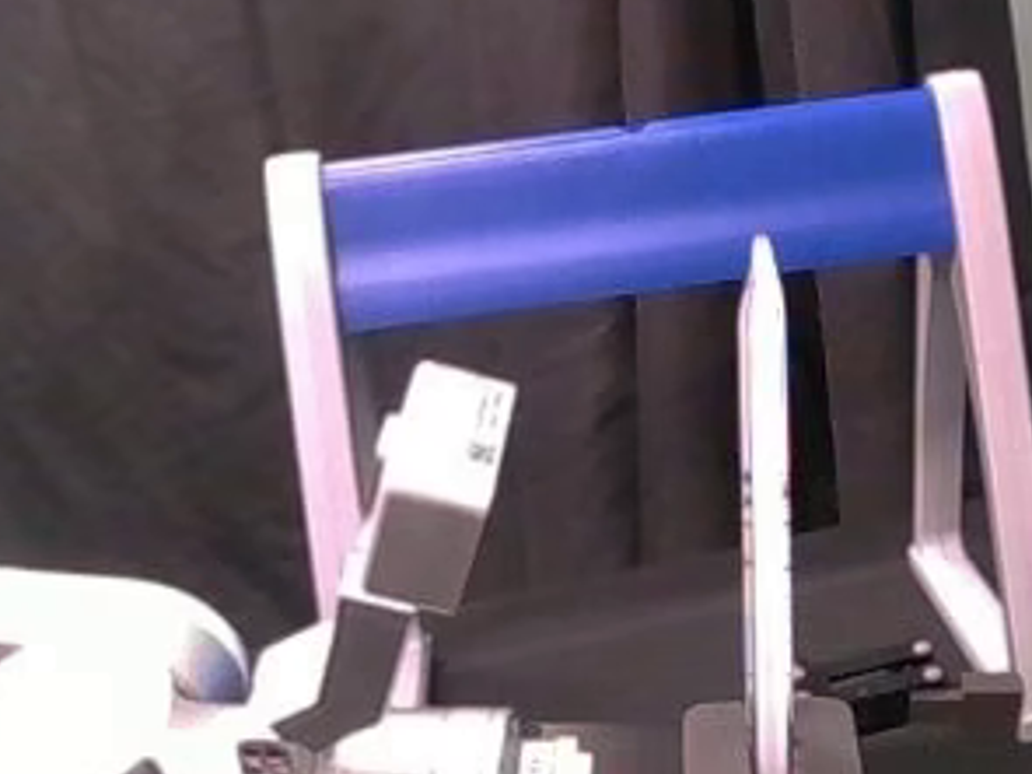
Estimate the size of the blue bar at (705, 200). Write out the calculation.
Actual size ~ 25.5 cm
Opposite edges: (334, 249), (941, 169)
Apparent size = sqrt((941 - 334)**2 + (249 - 169)**2) = 612 px
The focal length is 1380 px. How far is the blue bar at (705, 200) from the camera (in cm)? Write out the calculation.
Depth = focal length * actual size / apparent size = 1380 * 25.5 / 612 = 57.5 cm
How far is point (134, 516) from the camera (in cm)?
137.6
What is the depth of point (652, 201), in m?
0.57
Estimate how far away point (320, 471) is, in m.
0.55
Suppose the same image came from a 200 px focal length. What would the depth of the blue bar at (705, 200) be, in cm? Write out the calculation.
Depth = focal length * actual size / apparent size = 200 * 25.5 / 612 = 8.3 cm
